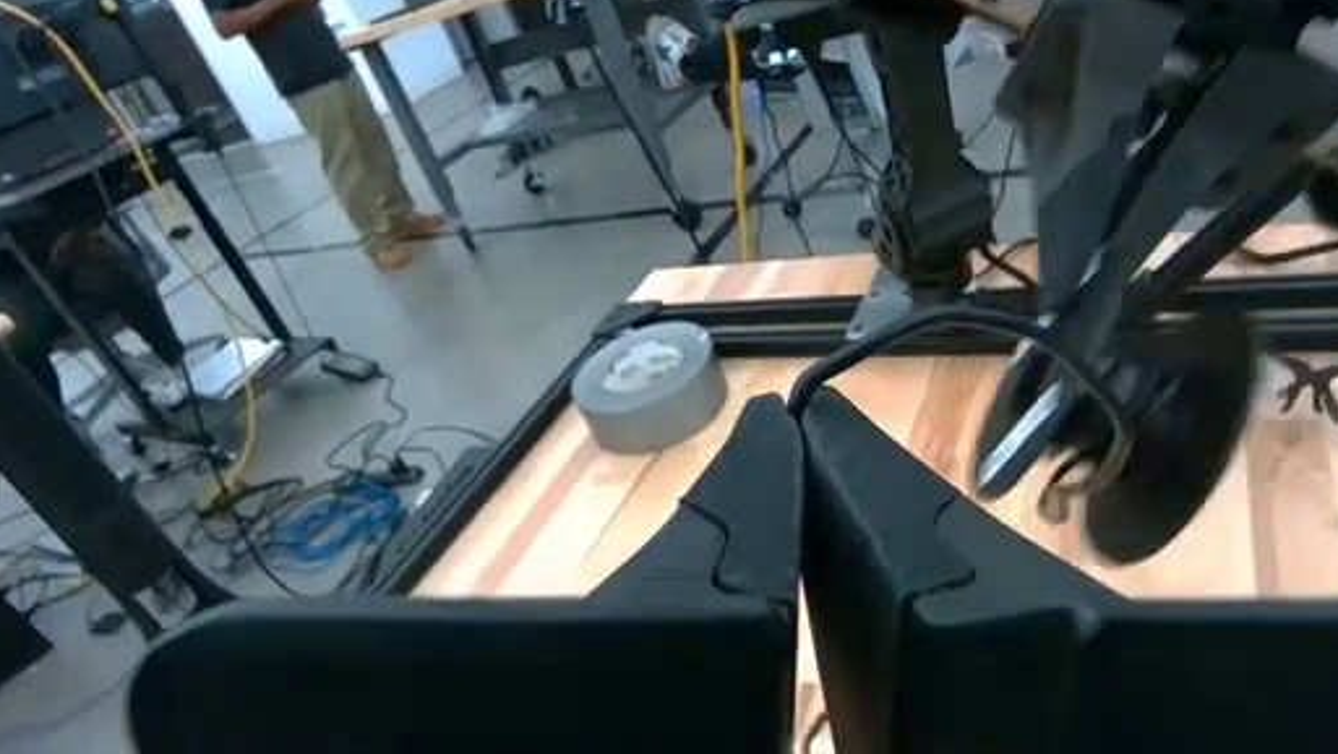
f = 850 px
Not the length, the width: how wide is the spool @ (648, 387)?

12.6 centimetres.

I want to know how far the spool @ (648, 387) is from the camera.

74.4 centimetres.

